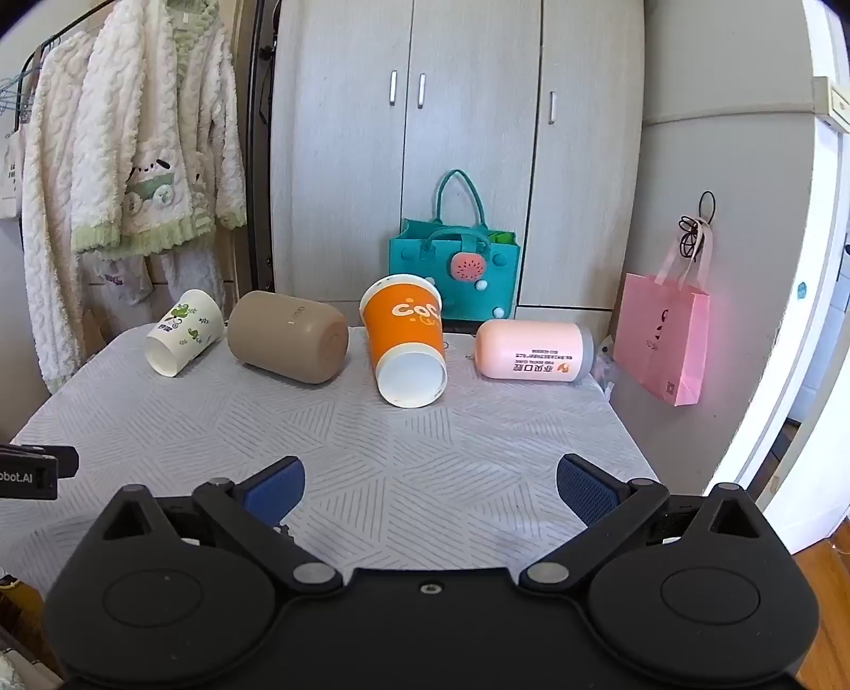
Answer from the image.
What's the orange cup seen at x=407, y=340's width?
approx. 6.7 centimetres
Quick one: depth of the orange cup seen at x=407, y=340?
approx. 32.8 centimetres
